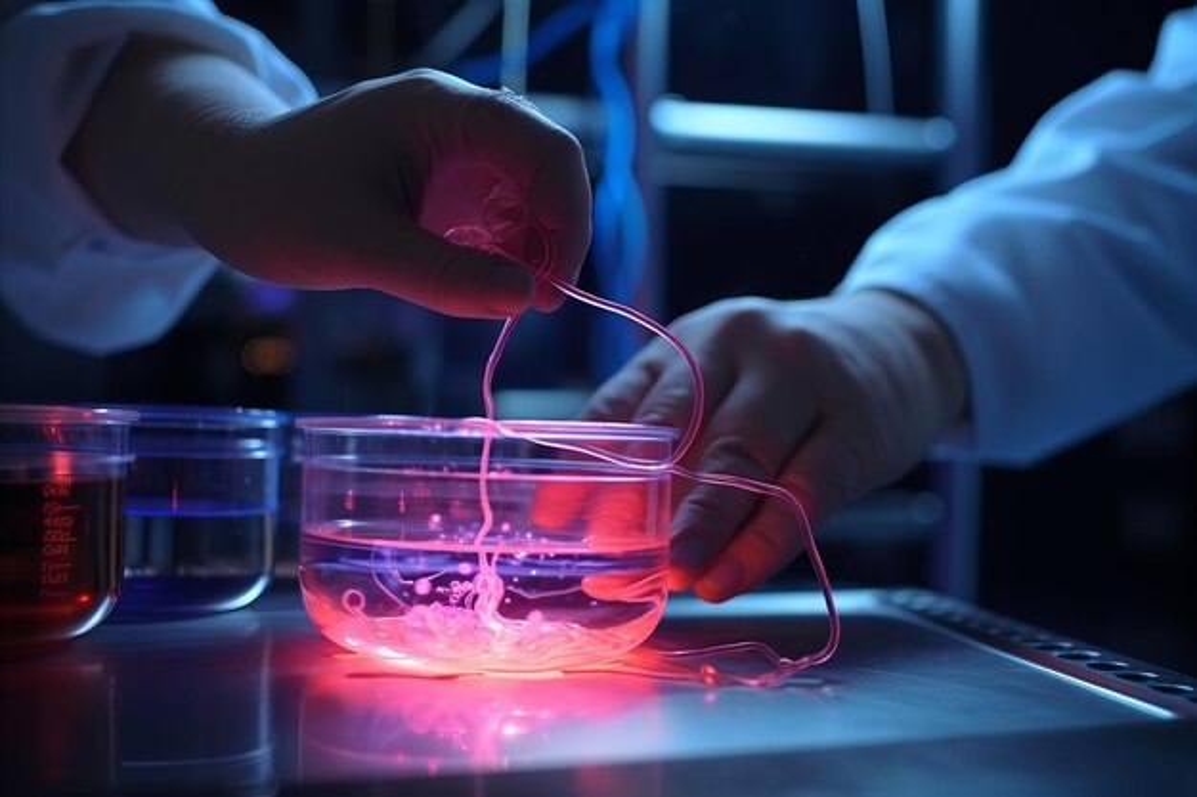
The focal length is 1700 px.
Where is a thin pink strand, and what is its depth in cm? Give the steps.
Location: (664, 465)
Edge pixels: (469, 228), (805, 667)
Apparent size = sqrt((805 - 469)**2 + (667 - 228)**2) = 553 px
Real size ~ 16.0 cm
Distance = focal length * real size / apparent size = 1700 * 16.0 / 553 = 49.2 cm
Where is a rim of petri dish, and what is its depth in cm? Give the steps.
Location: (482, 427)
Edge pixels: (295, 423), (677, 434)
Apparent size = sqrt((677 - 295)**2 + (434 - 423)**2) = 382 px
Real size ~ 10.8 cm
Distance = focal length * real size / apparent size = 1700 * 10.8 / 382 = 48.1 cm
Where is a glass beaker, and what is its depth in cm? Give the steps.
Location: (484, 539)
Edge pixels: (301, 536), (668, 551)
Apparent size = sqrt((668 - 301)**2 + (551 - 536)**2) = 367 px
Real size ~ 10.5 cm
Distance = focal length * real size / apparent size = 1700 * 10.5 / 367 = 48.6 cm
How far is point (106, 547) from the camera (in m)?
0.49
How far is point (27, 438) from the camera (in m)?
0.48
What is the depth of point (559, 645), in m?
0.48
